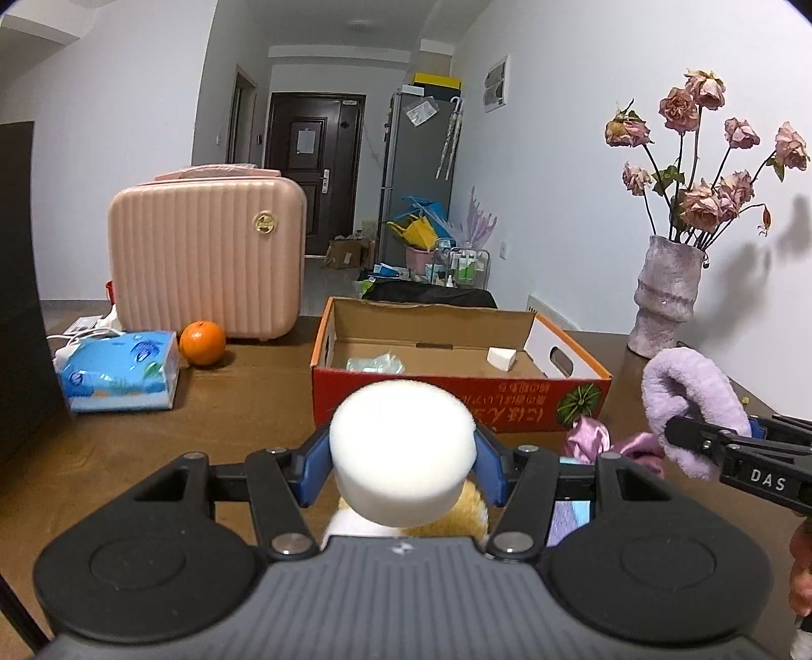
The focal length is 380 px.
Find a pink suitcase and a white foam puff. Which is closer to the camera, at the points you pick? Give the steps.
Pink suitcase: at (208, 253), depth ≈ 46.4 cm
White foam puff: at (403, 448), depth ≈ 12.1 cm
Depths: 12.1 < 46.4
Answer: white foam puff
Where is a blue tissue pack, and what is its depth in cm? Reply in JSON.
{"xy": [119, 371], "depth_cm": 32.3}
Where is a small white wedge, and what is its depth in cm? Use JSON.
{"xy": [502, 358], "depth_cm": 54.1}
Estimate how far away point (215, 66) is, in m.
2.083
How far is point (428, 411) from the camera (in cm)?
13.1
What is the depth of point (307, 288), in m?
3.498
